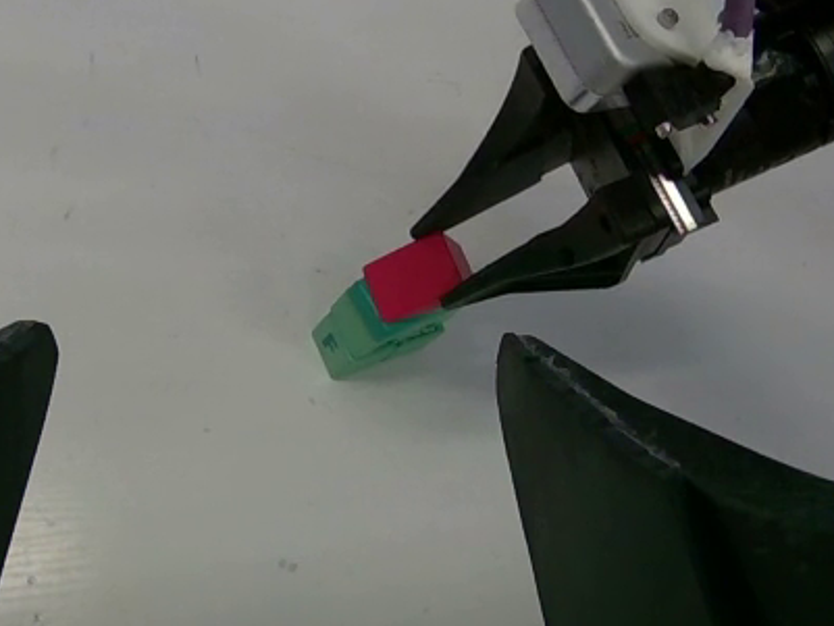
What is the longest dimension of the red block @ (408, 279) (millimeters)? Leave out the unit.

46

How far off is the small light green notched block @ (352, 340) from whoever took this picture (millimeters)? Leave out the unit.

409

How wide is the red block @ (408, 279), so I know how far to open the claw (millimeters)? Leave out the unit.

31

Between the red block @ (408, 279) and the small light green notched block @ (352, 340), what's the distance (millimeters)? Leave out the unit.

51

